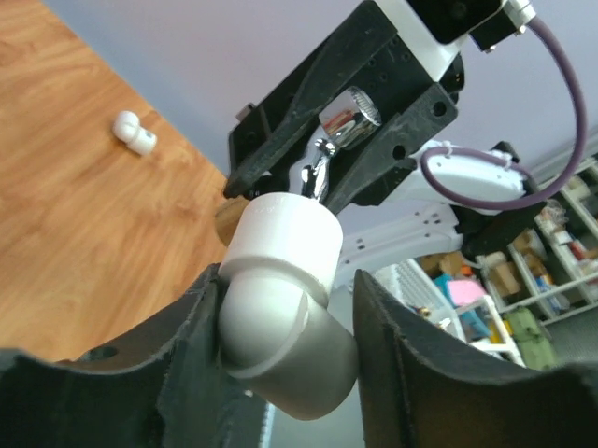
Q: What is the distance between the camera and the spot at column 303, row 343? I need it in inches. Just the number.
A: 4.4
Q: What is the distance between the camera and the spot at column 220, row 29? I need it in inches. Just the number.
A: 27.1
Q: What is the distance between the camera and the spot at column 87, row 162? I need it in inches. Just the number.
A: 21.2
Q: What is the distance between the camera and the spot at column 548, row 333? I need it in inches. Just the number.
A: 152.8
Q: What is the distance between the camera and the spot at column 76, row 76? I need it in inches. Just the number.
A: 23.8
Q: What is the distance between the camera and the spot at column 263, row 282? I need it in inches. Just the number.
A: 4.7
